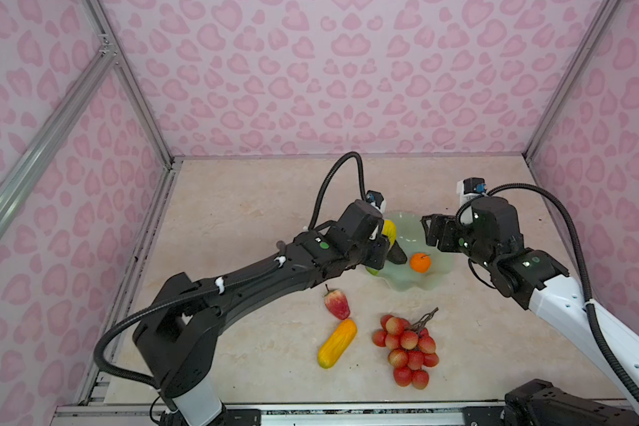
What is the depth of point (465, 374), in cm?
82.2
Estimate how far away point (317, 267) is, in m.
0.580
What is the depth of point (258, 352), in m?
0.848
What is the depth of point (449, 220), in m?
0.711
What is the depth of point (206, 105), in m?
1.120
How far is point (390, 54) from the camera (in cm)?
100.3
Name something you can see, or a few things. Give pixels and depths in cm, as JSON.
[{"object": "red fake lychee bunch", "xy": [412, 350], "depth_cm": 79.5}]
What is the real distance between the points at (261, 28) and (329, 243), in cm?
61.2
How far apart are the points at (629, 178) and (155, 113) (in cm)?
126.5
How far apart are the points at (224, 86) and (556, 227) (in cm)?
102.9
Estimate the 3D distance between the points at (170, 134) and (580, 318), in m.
1.141
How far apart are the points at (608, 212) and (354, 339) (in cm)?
70.1
